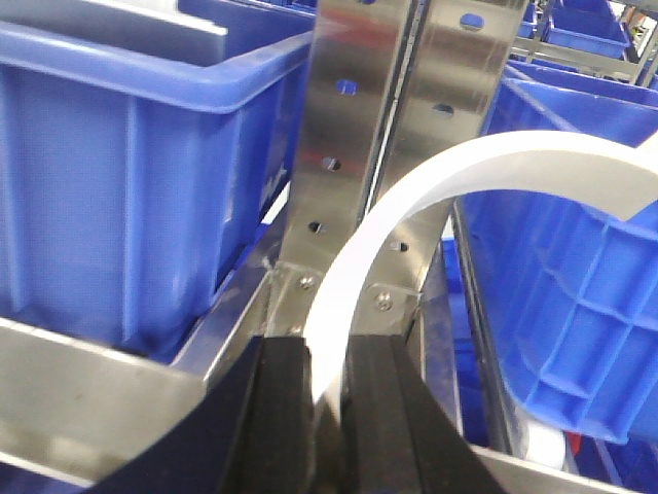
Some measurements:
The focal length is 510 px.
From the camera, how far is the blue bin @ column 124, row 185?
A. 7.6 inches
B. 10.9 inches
B
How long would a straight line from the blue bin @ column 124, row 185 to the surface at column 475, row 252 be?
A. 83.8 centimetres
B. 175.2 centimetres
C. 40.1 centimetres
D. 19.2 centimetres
C
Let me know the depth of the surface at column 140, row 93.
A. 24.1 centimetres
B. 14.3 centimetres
A
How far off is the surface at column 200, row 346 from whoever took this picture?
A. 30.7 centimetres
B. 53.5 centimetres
A
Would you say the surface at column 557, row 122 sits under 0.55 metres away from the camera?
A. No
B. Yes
B
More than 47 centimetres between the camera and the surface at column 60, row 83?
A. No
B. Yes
A
